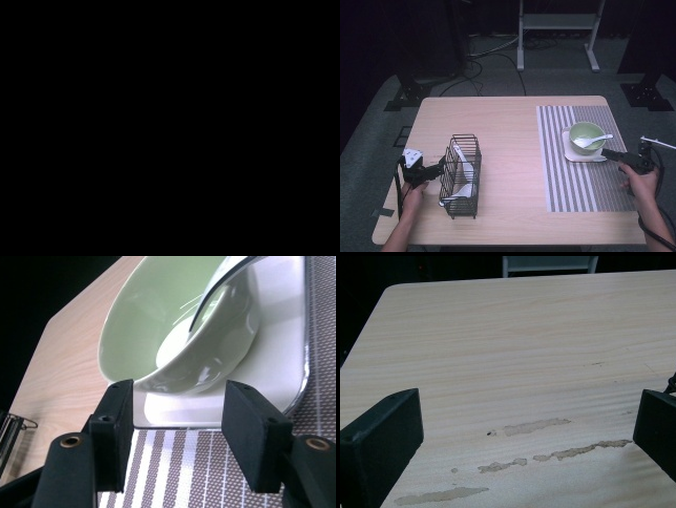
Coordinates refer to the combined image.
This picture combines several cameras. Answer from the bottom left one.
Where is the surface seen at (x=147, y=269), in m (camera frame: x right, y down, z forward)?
(-0.017, -0.091, 0.199)

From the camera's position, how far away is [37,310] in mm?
1257

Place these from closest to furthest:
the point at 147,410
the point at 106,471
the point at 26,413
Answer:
the point at 106,471
the point at 147,410
the point at 26,413

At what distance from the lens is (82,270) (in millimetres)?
1440

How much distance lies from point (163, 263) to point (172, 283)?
0.054 ft

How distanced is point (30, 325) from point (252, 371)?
133.8 cm

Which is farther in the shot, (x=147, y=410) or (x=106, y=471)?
(x=147, y=410)

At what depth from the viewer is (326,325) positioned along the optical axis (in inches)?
5.85

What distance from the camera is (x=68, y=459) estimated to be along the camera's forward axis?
2.34 inches

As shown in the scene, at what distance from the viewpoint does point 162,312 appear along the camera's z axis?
0.700 ft

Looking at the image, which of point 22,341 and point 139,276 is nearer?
point 139,276

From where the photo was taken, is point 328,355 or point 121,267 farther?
point 121,267

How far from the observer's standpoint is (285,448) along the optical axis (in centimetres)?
7.2

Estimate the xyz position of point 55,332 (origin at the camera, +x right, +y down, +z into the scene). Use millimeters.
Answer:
(-287, -127, 617)

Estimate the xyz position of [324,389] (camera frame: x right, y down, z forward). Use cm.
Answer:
(8.2, 0.4, 13.5)

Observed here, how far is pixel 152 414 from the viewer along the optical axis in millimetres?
222

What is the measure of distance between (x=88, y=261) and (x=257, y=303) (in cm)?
158.2

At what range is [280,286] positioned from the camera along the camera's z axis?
0.586ft

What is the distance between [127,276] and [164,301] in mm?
244

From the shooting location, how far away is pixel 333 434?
4.89 inches

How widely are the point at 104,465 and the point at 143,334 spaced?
0.151 meters

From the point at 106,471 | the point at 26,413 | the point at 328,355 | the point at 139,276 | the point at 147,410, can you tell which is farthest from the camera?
the point at 26,413

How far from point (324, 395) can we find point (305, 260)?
95 millimetres
